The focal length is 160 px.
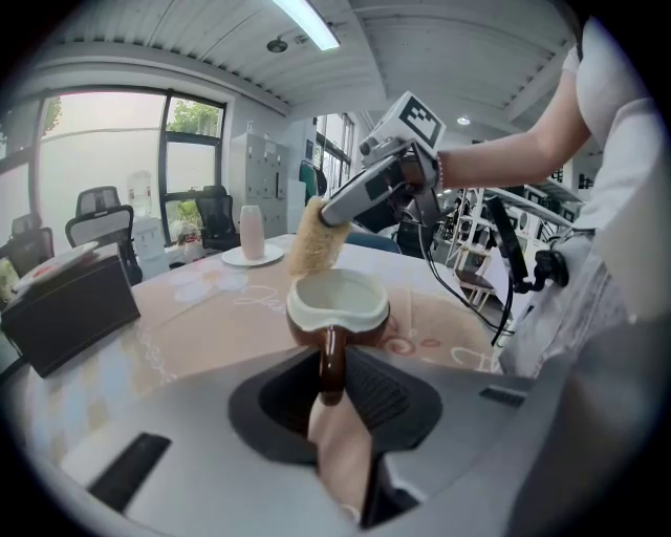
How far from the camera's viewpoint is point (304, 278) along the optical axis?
16.2 centimetres

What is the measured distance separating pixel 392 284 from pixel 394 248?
281 millimetres

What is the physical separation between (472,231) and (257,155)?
117.31 inches

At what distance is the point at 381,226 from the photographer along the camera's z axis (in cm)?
22.4

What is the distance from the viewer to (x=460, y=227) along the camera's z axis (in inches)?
74.28

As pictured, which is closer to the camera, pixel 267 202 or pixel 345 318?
pixel 345 318

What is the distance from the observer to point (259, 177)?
1990 millimetres

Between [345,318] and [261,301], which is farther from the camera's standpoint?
[261,301]

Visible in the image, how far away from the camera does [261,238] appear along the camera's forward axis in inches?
14.45

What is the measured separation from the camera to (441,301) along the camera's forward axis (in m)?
0.253

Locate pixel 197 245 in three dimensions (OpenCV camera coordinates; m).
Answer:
(-1.684, -0.276, 1.612)

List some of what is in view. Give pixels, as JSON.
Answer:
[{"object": "cup", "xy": [339, 305]}]

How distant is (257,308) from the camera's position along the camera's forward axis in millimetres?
207

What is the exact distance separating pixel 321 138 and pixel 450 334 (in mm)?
4904

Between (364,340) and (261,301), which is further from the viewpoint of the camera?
(261,301)

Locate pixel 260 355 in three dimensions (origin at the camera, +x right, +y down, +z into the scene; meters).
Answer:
(-0.074, 0.090, 0.142)

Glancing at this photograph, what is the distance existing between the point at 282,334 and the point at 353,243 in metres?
0.473

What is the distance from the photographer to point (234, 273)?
0.963ft
